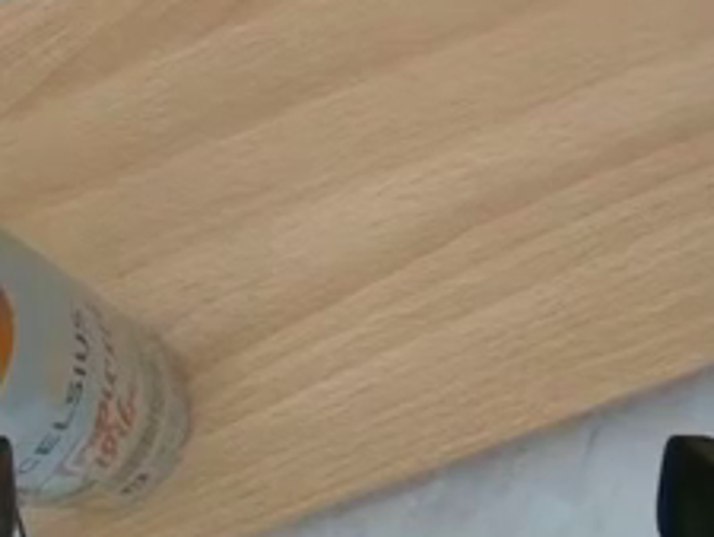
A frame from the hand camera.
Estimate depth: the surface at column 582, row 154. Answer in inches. 12.2 inches
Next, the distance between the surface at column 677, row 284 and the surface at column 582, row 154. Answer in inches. 1.8 inches
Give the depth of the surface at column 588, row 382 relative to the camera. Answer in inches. 11.6 inches
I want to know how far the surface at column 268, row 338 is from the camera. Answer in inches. 12.0 inches
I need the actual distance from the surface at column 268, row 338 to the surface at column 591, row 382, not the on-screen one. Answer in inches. 3.6 inches
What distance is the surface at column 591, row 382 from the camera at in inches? 11.6 inches
